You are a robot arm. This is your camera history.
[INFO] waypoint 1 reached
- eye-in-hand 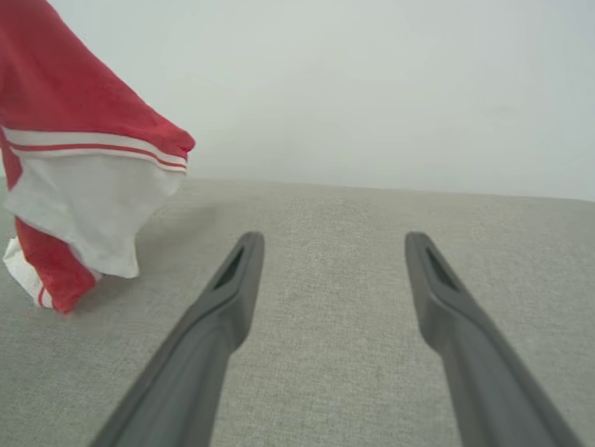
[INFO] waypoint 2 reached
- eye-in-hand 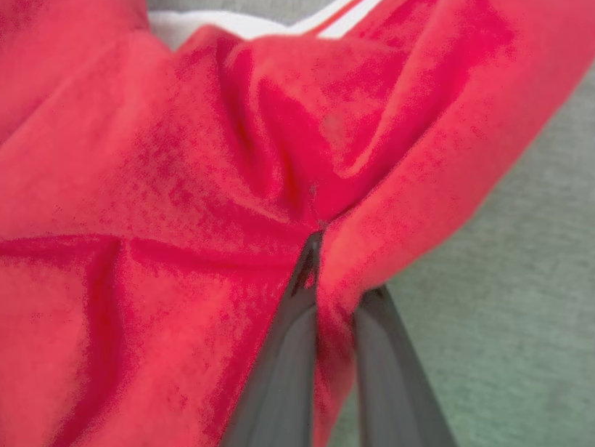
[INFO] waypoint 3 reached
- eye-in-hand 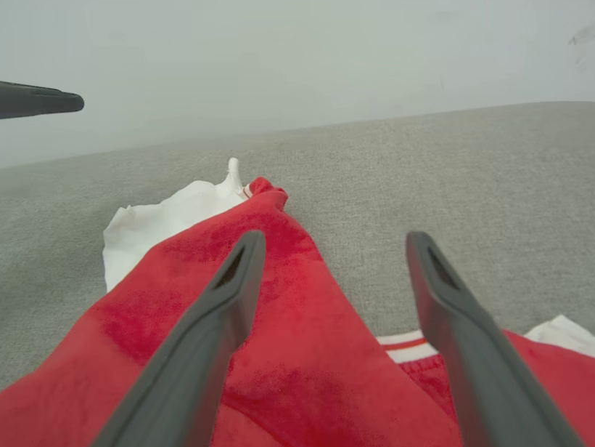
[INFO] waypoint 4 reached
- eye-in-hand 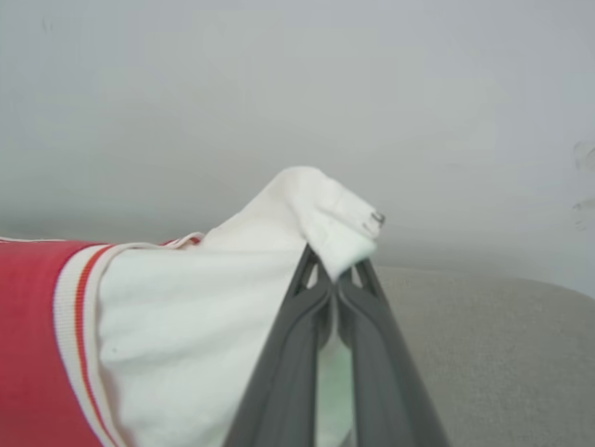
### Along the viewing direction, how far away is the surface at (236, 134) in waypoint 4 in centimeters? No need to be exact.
53 cm

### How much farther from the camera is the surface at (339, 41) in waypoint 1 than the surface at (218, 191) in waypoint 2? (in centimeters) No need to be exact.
46 cm

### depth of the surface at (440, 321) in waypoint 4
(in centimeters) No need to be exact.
38 cm

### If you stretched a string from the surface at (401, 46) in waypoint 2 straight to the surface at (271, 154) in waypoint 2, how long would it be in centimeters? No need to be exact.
5 cm

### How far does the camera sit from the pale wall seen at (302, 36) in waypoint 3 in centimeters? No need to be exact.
52 cm

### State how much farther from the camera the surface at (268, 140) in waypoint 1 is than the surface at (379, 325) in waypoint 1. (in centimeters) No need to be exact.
40 cm

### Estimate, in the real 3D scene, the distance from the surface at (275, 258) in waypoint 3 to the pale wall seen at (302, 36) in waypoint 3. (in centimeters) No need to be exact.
43 cm

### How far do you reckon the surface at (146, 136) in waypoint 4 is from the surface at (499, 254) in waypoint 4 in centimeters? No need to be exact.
61 cm

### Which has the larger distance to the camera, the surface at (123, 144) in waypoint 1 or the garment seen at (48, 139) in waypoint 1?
the surface at (123, 144) in waypoint 1

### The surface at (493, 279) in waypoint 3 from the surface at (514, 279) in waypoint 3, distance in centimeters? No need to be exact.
1 cm

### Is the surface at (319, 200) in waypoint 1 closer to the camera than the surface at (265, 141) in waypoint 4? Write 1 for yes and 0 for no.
1

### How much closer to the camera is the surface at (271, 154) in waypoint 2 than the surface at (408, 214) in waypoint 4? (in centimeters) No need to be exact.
47 cm

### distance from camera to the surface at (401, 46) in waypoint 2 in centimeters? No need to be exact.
10 cm

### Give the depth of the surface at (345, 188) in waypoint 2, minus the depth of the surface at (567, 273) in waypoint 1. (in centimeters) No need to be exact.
-21 cm

